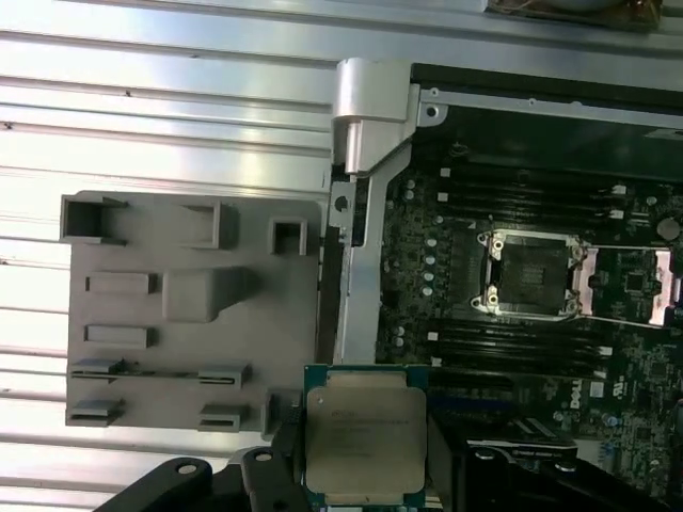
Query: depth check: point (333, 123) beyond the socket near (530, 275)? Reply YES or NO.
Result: NO
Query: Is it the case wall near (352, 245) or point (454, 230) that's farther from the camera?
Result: point (454, 230)
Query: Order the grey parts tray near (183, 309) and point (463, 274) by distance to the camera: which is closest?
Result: the grey parts tray near (183, 309)
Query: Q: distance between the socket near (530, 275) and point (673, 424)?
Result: approx. 18.6 centimeters
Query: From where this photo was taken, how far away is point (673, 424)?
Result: approx. 37.0 centimeters
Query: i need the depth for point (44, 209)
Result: approx. 37.4 centimeters
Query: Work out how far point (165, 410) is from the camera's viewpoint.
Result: approx. 37.2 centimeters
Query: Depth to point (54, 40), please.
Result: approx. 37.3 centimeters
